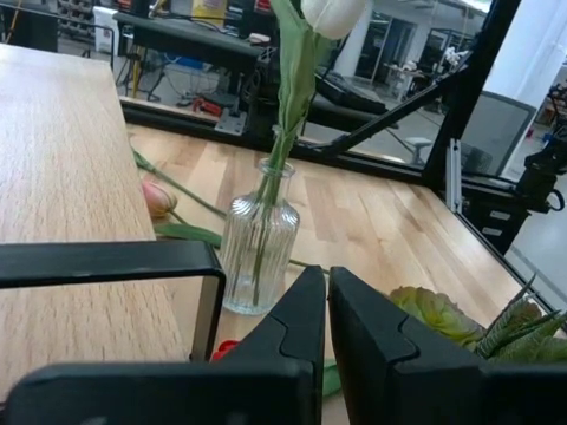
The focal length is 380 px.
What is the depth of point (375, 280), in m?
0.451
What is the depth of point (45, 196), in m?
0.136
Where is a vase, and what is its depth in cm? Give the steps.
Location: (261, 217)
Edge pixels: (225, 229), (292, 246)
Size in pixels = √((292 - 225)² + (246 - 229)²) = 69 px
Actual size ≈ 6.1 cm
Depth = focal length × actual size / size in pixels = 380 × 6.1 / 69 = 33.6 cm
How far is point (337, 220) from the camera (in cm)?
57.6
